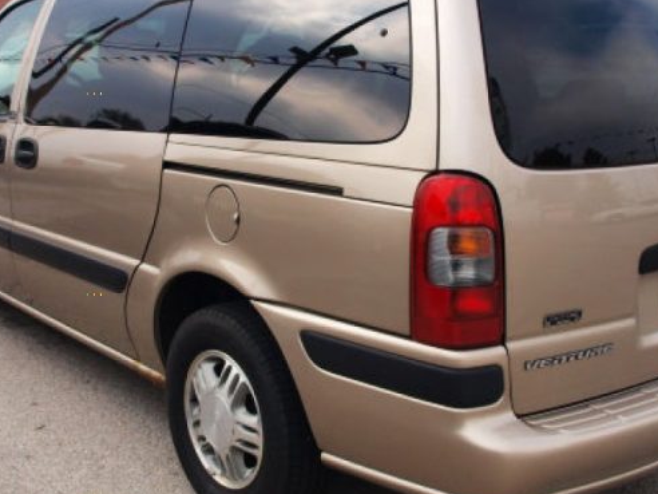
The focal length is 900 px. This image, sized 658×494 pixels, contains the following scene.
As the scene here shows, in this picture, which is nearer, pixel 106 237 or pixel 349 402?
pixel 349 402

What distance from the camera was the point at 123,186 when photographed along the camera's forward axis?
132 inches

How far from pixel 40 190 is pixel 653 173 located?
8.37ft

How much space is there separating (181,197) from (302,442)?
3.01 feet

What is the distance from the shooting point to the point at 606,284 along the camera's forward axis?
245cm

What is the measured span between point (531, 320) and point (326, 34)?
3.39 ft

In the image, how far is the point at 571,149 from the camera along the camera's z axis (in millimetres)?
2410

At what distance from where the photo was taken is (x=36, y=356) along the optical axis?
15.1ft

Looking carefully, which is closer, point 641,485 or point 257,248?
point 257,248

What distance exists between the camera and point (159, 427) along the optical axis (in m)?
3.79

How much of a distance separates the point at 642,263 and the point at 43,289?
2652mm

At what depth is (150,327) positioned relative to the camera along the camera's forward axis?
3.32m

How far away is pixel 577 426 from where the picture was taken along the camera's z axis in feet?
7.81

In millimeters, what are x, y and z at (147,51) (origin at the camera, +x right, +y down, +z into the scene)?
(-673, -727, 3339)

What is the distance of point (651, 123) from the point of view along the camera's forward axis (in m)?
2.58

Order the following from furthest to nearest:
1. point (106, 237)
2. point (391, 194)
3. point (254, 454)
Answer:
point (106, 237) > point (254, 454) > point (391, 194)

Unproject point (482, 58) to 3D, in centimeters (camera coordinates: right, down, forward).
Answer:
(40, -50, 234)

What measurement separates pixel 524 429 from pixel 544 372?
16cm

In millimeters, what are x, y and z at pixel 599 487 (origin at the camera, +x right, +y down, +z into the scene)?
(734, 652, 2424)

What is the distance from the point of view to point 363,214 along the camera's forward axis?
2.43 metres

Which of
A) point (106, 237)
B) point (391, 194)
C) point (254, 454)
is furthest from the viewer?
point (106, 237)

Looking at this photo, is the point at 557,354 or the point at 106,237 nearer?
the point at 557,354

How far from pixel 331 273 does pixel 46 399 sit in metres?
2.09
